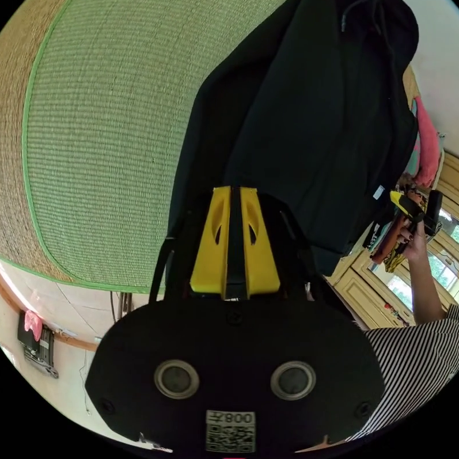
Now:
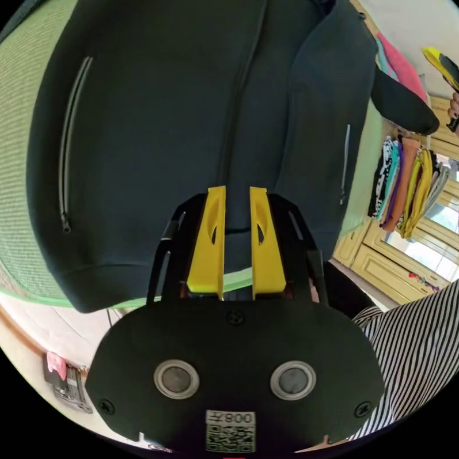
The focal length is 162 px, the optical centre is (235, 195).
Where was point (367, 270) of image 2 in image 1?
[348, 292]
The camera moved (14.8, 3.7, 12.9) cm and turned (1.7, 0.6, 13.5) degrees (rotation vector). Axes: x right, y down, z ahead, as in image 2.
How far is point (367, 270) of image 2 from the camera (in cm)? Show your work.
Match in image 1: (348, 292)
Lens distortion: too large to triangulate
Depth ≈ 144.0 cm
